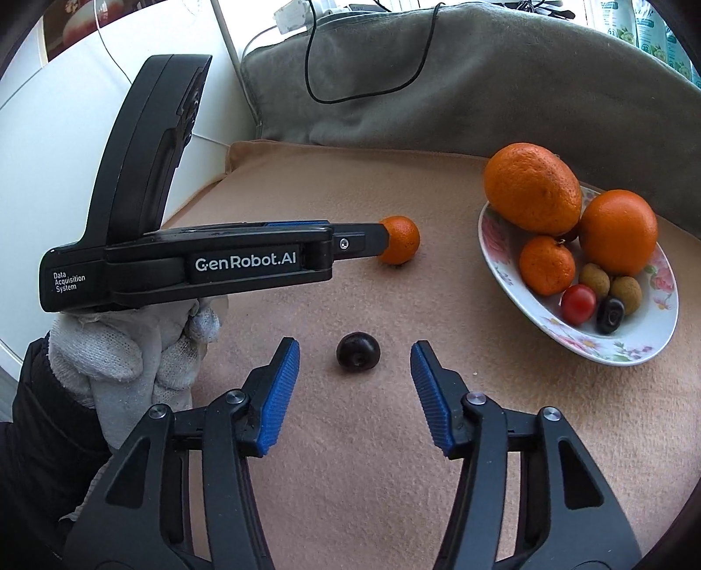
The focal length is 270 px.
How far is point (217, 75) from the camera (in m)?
0.328
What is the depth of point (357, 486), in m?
0.104
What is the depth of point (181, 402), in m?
0.112
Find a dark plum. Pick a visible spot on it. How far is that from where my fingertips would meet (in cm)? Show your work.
Where the fingertips would meet: pixel (353, 351), depth ≈ 12.9 cm
Dark plum: pixel (358, 352), depth ≈ 14.3 cm
Ahead = object depth - fingertip depth = 14.3 - 12.9 = 1.4 cm
Right of the fingertips ≈ 0.3 cm
Down from the fingertips ≈ 0.4 cm
Straight-line distance = sqrt(ahead^2 + right^2 + down^2) = sqrt(1.4^2 + 0.3^2 + 0.4^2) = 1.5 cm
